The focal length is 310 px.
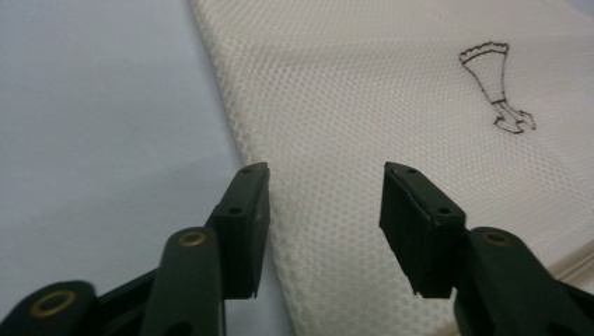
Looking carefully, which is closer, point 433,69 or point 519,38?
point 433,69

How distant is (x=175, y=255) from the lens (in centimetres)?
6.2

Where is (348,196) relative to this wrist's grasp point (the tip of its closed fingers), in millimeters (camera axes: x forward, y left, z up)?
(21, -13, -5)

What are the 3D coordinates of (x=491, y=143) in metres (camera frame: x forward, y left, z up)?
(0.193, -0.124, 0.016)

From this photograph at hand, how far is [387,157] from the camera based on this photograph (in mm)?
162

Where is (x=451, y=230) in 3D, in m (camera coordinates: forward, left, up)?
(0.070, -0.036, -0.014)

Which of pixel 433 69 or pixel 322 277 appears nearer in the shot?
pixel 322 277

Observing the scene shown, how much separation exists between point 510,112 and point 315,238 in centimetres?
18.9

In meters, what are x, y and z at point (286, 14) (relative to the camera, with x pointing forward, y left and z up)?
(0.186, 0.007, 0.095)

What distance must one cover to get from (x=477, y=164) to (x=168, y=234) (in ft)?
0.566

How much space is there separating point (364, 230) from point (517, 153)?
14.1 centimetres

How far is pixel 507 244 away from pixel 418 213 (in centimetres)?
1.9

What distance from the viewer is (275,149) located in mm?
134

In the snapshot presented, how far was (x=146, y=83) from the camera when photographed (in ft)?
0.467

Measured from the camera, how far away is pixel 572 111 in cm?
24.4

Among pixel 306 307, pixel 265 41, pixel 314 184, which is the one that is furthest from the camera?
pixel 265 41

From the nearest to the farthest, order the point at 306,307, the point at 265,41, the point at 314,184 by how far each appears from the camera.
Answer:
the point at 306,307, the point at 314,184, the point at 265,41

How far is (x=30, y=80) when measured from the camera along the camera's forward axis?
0.415ft

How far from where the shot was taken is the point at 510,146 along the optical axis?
0.198 m

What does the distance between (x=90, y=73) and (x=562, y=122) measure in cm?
31.4

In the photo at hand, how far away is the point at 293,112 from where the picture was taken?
5.98 inches

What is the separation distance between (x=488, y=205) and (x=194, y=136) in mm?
162

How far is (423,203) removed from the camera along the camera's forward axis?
0.075m

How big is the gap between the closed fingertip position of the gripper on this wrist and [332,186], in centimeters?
2.3

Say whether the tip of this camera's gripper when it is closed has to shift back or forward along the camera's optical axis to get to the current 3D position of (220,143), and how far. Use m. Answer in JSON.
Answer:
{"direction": "forward", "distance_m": 0.026}

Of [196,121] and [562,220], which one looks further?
[562,220]

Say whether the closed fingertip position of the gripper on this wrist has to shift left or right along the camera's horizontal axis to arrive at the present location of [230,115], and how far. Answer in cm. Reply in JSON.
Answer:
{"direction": "left", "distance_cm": 4.1}
